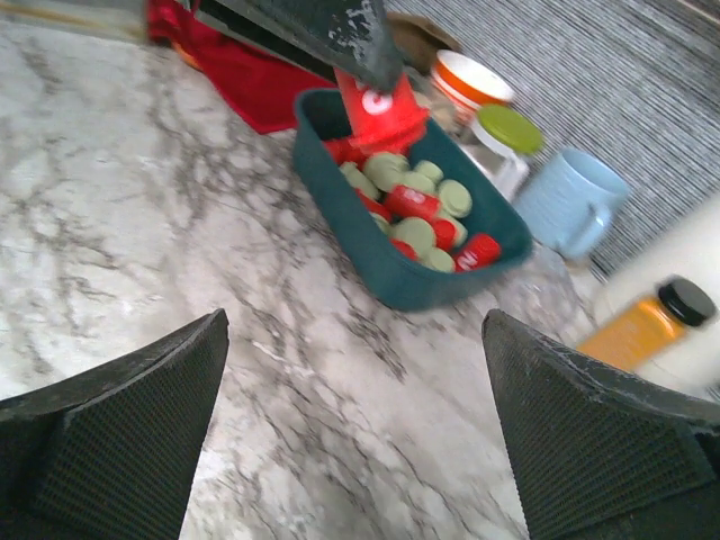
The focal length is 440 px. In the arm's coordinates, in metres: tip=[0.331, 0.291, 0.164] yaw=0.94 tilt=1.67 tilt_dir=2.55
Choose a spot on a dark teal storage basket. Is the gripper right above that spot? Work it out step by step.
Dark teal storage basket: at (394, 276)
Going straight down, the gripper lands at: (262, 483)
Offset right in the image ≈ 0.065 m
Offset up in the image ≈ 0.139 m
Image right, in the arm's axes = (cos(yaw), sin(yaw)) = (cos(0.94), sin(0.94)) = (0.590, 0.808)
Image up, in the arm's axes = (-sin(yaw), cos(yaw)) = (-0.808, 0.590)
Move = offset right · image right + offset up · image up = 0.065 · (0.590, 0.808) + 0.139 · (-0.808, 0.590) = (-0.074, 0.135) m
Goal = tip + move = (0.331, 0.291) + (-0.074, 0.135) = (0.257, 0.426) m
Distance to move = √((-0.074)² + 0.135²) = 0.154 m
Lined up (within 0.02 m)? 0.154 ≥ 0.02, so no
